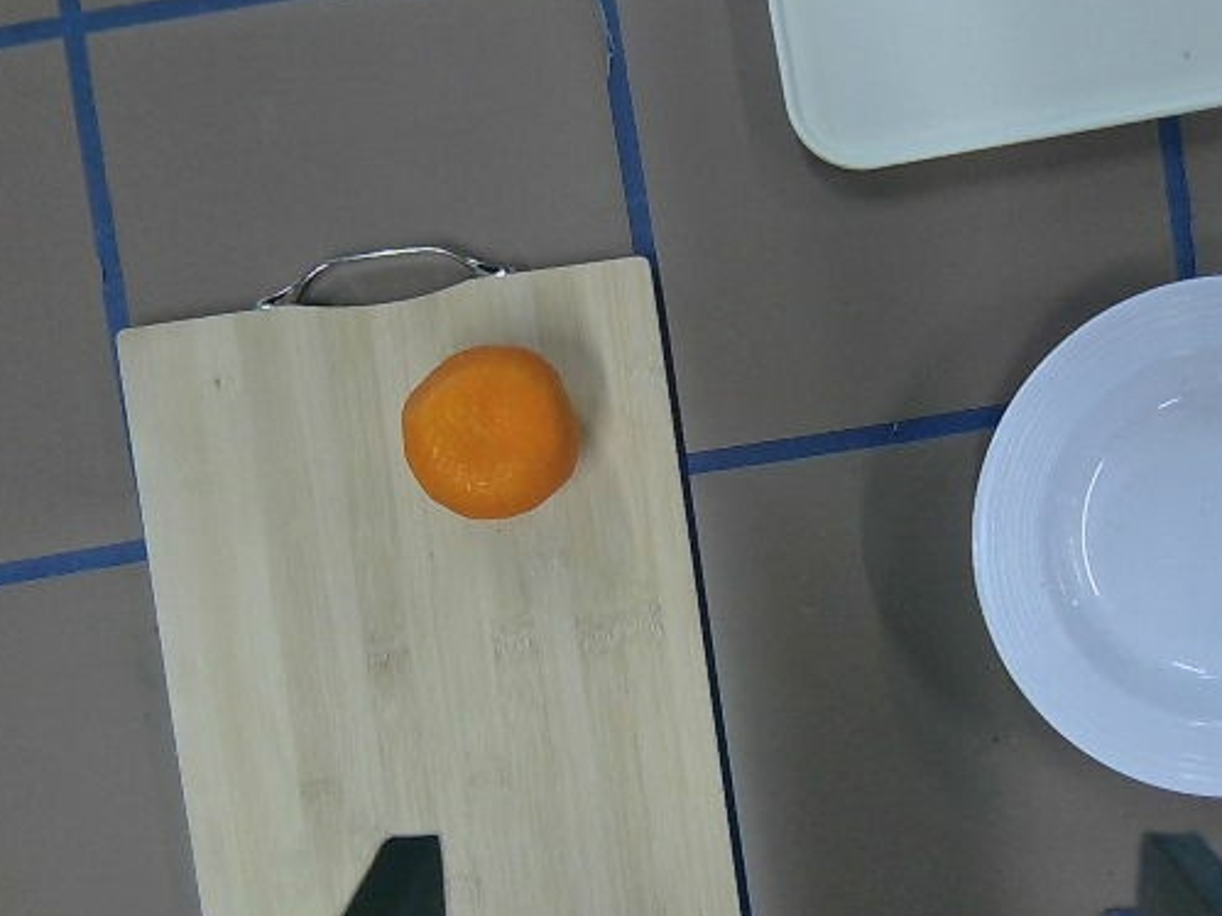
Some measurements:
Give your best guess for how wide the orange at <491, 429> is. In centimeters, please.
7.0 cm

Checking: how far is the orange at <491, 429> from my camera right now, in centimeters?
44.7 cm

